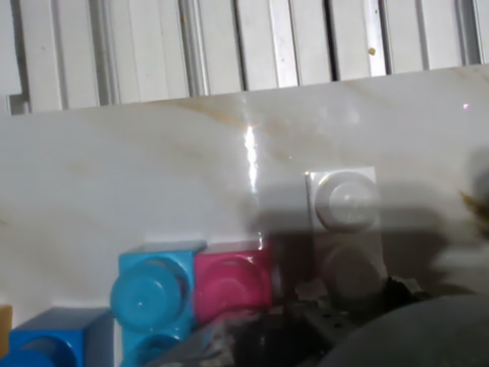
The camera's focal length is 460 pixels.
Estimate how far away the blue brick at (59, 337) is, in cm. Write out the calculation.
Actual span ≈ 4.4 cm
Edges: (9, 337), (112, 337)
Span in the image = 112 - 9 = 103 px
Distance from the camera = focal length * actual span / span in the image = 460 * 4.4 / 103 = 19.7 cm
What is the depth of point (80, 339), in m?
0.19
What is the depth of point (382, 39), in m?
0.23
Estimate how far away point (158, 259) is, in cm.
18.9
